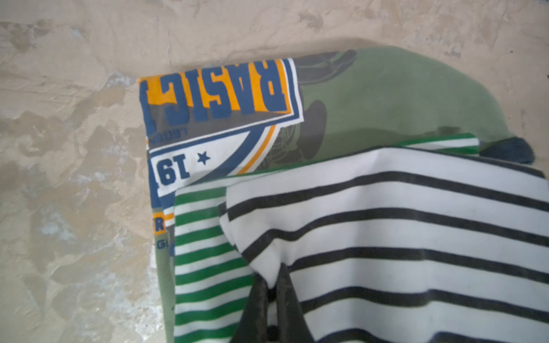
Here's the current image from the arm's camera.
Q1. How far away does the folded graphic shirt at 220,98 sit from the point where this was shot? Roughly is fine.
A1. Looks like 12 centimeters.

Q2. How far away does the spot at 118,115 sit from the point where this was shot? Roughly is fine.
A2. Looks like 14 centimeters.

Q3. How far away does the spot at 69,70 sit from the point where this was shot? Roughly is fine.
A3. Looks like 14 centimeters.

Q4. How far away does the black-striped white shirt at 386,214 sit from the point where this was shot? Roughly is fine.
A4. Looks like 10 centimeters.

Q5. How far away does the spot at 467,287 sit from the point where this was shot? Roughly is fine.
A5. Looks like 10 centimeters.

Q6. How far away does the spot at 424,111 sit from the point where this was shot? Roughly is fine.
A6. Looks like 14 centimeters.

